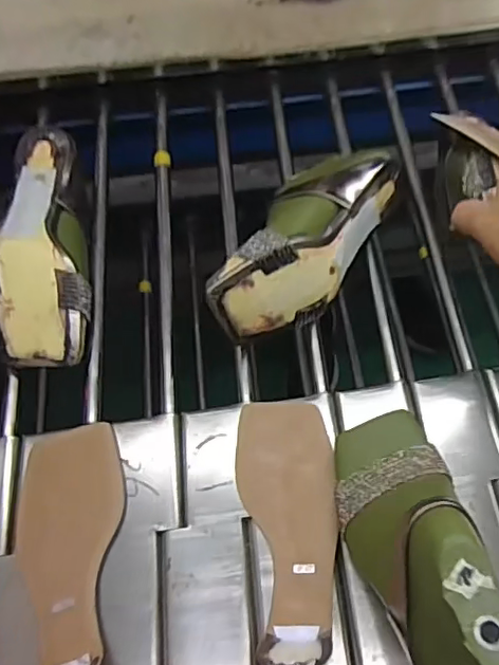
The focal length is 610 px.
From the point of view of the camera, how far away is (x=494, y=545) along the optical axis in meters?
0.410

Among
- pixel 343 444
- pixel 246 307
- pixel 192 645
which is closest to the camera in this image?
pixel 192 645

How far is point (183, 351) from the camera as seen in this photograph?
82.3 centimetres

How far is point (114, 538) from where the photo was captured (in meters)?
0.447

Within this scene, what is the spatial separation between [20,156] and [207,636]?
0.452m

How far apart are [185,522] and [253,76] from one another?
0.522 metres

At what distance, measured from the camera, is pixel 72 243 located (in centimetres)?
58.1

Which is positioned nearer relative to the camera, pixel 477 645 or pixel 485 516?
pixel 477 645

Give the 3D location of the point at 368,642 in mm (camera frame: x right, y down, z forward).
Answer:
(81, 213, 383)

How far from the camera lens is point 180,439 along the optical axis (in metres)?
0.489

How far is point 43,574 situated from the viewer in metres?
0.433

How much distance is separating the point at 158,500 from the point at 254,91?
1.623 ft

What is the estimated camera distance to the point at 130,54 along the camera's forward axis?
696mm

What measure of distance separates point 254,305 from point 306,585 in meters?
0.220

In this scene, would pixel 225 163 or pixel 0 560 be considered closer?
pixel 0 560

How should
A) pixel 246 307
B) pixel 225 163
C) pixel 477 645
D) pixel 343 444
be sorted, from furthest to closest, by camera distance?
pixel 225 163 → pixel 246 307 → pixel 343 444 → pixel 477 645

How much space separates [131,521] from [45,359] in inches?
6.38

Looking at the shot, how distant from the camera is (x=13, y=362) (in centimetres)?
53.8

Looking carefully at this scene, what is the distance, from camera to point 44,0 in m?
0.765

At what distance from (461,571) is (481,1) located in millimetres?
641

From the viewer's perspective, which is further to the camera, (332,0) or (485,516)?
(332,0)

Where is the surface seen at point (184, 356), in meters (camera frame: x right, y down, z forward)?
(-0.081, 0.039, 0.823)

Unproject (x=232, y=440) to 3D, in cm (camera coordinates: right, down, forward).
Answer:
(-1.2, 9.0, 48.8)
